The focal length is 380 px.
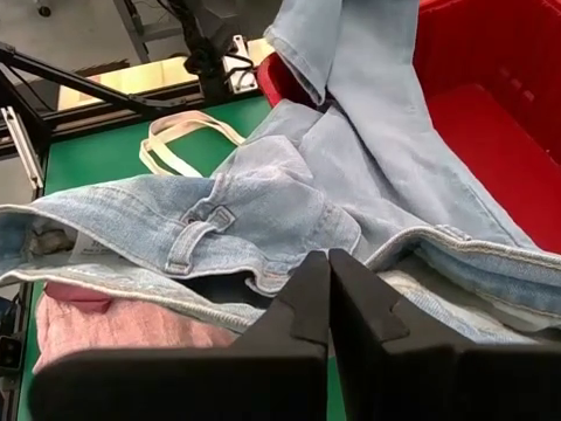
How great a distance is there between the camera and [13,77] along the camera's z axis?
75.0 centimetres

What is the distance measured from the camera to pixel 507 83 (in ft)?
2.177

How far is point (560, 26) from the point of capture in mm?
538

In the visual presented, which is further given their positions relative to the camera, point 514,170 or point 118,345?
point 514,170

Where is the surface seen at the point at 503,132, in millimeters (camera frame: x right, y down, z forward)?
(394, -138, 662)

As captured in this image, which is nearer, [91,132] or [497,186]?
[497,186]

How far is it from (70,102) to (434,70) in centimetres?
76.0

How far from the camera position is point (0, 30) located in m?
2.551

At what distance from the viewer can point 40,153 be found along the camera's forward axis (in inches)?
30.11

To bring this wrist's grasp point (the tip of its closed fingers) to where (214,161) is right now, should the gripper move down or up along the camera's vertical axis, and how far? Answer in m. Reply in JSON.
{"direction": "up", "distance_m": 0.111}

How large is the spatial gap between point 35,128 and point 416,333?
34.32 inches

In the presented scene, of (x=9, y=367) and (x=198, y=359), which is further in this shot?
(x=9, y=367)

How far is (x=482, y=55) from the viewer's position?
662mm

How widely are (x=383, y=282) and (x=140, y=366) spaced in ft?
0.203

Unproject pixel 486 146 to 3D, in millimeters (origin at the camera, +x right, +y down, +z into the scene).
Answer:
(357, -110, 649)

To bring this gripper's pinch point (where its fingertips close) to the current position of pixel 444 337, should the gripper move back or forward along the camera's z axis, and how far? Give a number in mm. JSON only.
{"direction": "back", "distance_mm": 47}

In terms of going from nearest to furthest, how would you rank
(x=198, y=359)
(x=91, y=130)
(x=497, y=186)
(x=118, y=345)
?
(x=198, y=359)
(x=118, y=345)
(x=497, y=186)
(x=91, y=130)

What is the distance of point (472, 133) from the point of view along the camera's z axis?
0.667 metres

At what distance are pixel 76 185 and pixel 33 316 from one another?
261 millimetres

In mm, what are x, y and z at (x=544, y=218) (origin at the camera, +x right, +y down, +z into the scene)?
(402, 11, 568)

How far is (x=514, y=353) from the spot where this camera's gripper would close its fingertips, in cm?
7.5

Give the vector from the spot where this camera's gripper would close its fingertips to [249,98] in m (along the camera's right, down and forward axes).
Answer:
(-0.078, -0.256, 0.700)

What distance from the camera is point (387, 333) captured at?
0.063 m

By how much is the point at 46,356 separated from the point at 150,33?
6.879ft

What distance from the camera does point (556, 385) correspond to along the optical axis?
36mm

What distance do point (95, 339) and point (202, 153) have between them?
0.391 meters

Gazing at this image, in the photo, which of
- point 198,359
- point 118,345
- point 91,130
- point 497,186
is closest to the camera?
point 198,359
